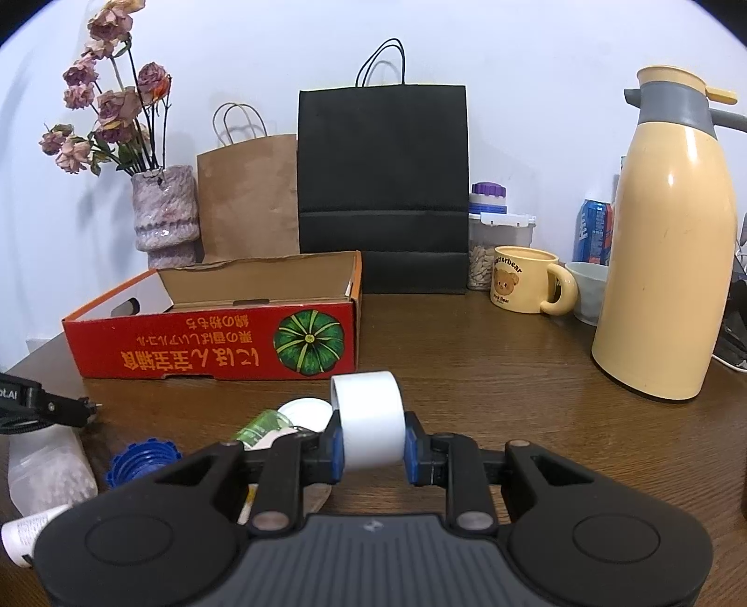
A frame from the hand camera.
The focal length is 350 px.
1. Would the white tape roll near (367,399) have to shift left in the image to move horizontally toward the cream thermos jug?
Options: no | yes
no
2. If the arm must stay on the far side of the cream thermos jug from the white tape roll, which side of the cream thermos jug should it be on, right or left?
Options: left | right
right
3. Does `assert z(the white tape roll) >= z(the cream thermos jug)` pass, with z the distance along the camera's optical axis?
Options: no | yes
no
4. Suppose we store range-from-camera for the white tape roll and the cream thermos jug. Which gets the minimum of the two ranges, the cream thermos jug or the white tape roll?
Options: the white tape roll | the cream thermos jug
the white tape roll
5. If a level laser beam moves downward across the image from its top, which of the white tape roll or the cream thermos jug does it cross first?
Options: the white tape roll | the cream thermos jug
the cream thermos jug
